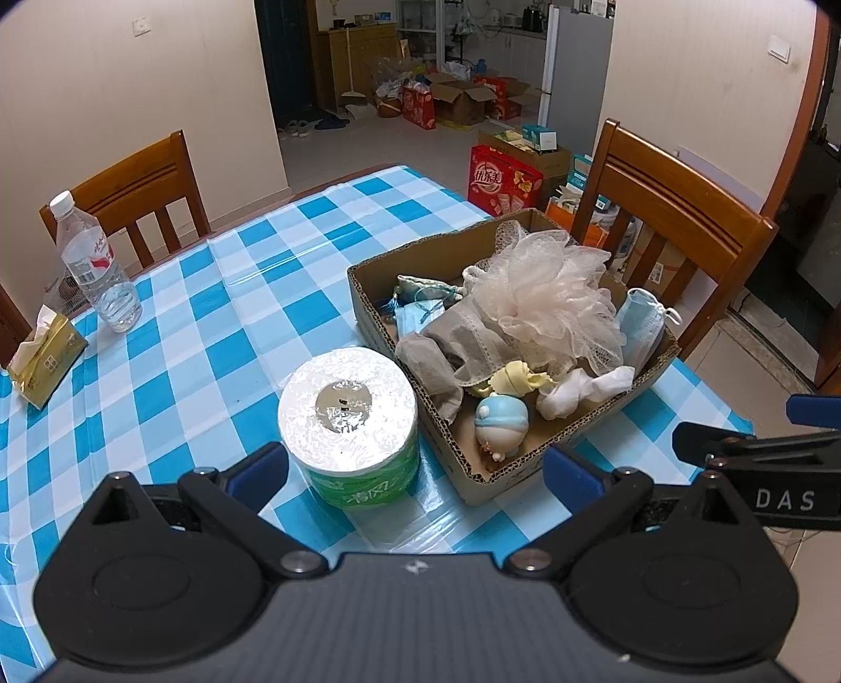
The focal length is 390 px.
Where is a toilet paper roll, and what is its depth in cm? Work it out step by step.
Location: (350, 426)
Opposite edges: (280, 432), (416, 423)
Apparent span = √((416 − 280)² + (432 − 423)²) = 136 px
Physical span ≈ 9.5 cm
Distance from the camera = focal length × physical span ÷ apparent span = 390 × 9.5 ÷ 136 = 27.2 cm
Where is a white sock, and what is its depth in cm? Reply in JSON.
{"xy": [578, 392], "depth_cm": 32.1}
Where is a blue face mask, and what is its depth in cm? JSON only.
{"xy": [639, 321], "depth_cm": 34.0}
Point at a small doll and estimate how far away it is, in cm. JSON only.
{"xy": [502, 421], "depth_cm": 30.8}
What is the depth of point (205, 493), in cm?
7.9
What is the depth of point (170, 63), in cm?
118.6
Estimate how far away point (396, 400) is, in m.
0.273
